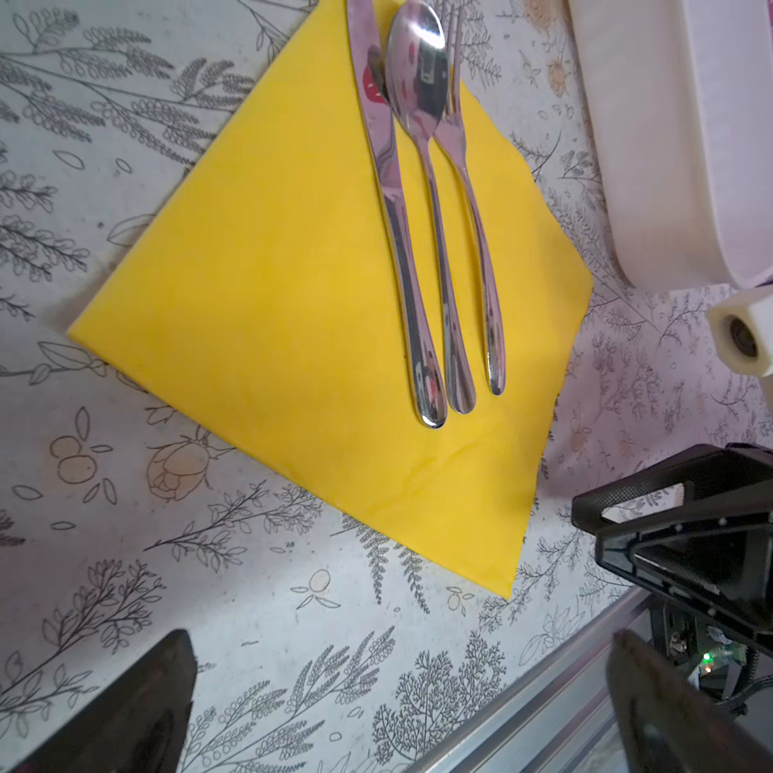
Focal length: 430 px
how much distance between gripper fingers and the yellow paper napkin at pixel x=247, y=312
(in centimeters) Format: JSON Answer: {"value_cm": 11.3}
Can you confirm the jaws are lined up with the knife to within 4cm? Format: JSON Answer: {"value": false}
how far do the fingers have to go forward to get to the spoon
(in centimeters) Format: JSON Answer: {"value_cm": 15.9}
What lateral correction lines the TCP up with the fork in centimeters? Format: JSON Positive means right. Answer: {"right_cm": 2.5}
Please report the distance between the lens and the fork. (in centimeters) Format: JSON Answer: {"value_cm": 20.9}
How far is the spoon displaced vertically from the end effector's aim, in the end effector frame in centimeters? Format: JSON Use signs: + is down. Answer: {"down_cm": -12.4}
